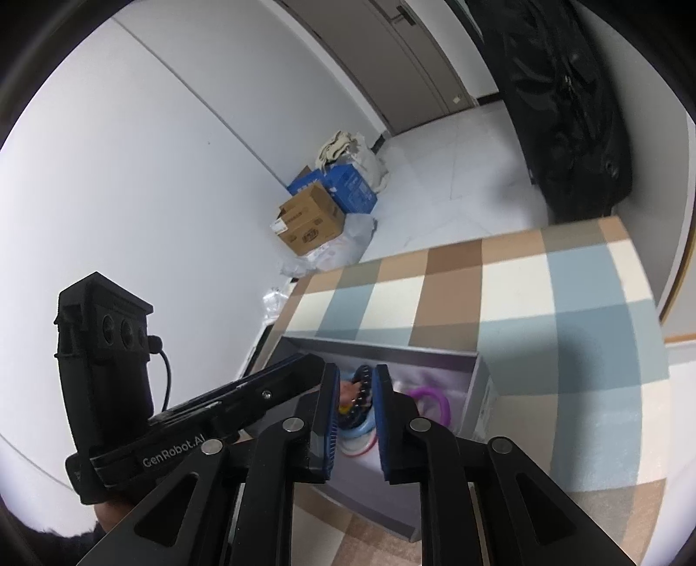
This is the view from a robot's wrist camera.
> I'd like the distance from the camera to pixel x=450, y=268. (in centimetres) Round it. Write numbers in words.
Twenty-six centimetres
> what is distance of pixel x=159, y=437 to the camera
(in centimetres) Round it. Write numbers in words.
Seven centimetres
> does pixel x=300, y=94 exceed 60 centimetres in distance from the camera
Return a boolean.
True
> Determine the additional camera distance of pixel x=353, y=141 over pixel x=299, y=293. (in centimetres) Round it. Write numbers in words.
Ninety-two centimetres
> Say the depth of pixel x=341, y=214. (in centimetres) Round it. Write numbers in words.
One hundred twenty-two centimetres
> How far is pixel x=341, y=214 away from pixel x=299, y=293? (in centimetres) Round it. Write numbers in words.
Ninety centimetres
> how far pixel x=353, y=141 from pixel x=159, y=437
(in centimetres) Round it. Write numbers in words.
One hundred fifty-eight centimetres
> How far is pixel x=540, y=157 from where the picture was taken? (in centimetres) Round it. Write numbers in words.
Twenty-nine centimetres
